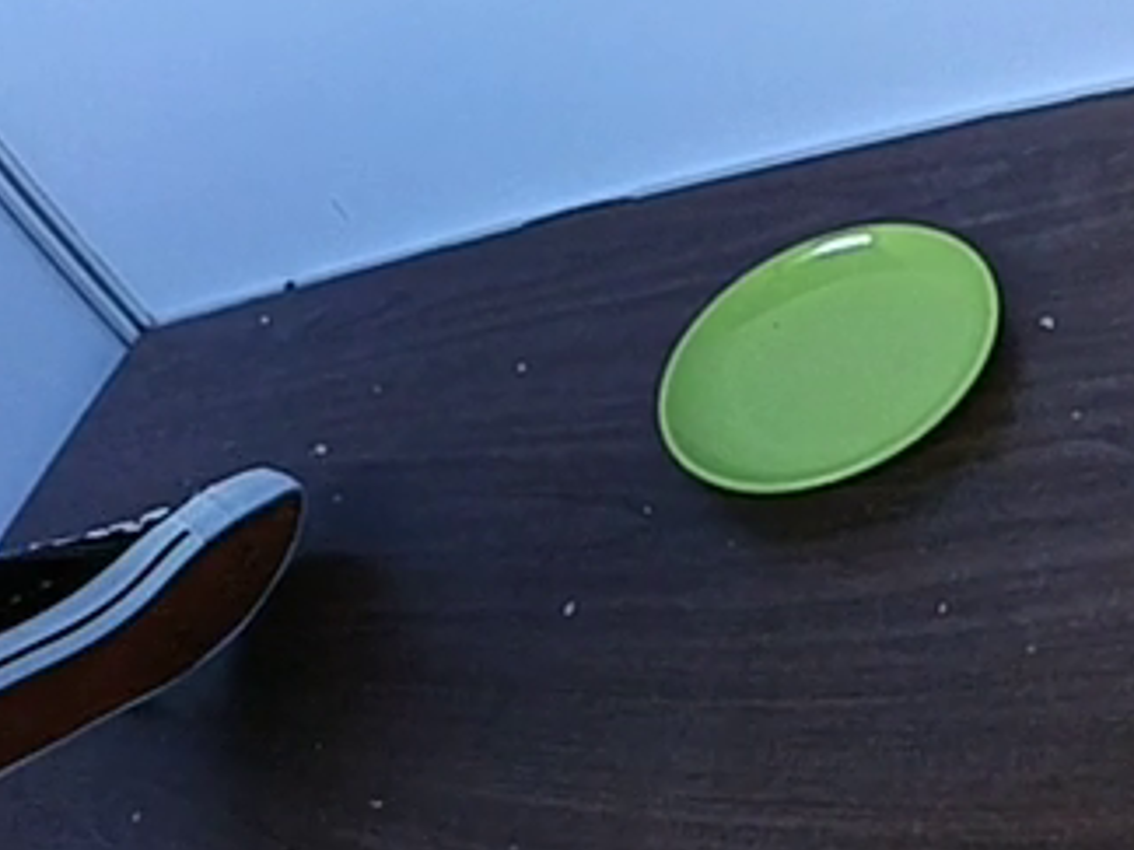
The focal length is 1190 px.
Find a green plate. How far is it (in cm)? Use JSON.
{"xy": [831, 358], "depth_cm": 50.1}
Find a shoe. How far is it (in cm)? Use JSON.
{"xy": [75, 627], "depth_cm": 43.7}
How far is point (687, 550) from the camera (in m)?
0.468
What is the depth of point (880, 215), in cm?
57.4
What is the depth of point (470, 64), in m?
0.683
